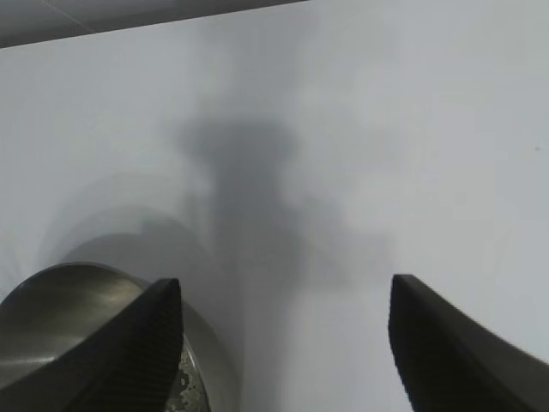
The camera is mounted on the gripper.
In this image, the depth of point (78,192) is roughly 40.4 centimeters.
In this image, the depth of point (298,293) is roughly 32.7 centimeters.
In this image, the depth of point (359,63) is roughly 35.3 centimeters.
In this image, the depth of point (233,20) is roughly 39.7 centimeters.
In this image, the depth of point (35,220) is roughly 41.1 centimeters.
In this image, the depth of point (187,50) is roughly 40.4 centimeters.
